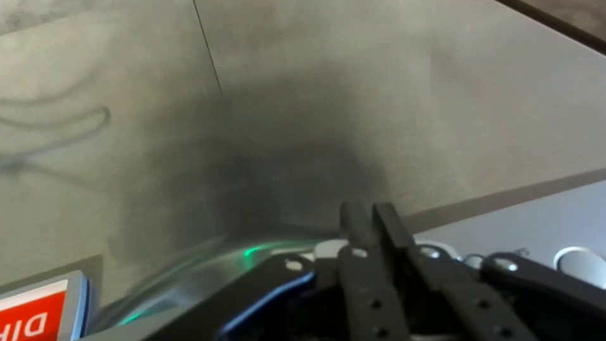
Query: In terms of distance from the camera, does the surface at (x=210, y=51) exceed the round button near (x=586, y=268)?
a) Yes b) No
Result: a
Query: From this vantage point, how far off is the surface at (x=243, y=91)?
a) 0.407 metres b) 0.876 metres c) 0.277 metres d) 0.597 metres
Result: a
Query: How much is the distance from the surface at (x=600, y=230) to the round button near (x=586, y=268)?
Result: 0.025 metres
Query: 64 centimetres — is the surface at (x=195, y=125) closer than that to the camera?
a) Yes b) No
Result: a
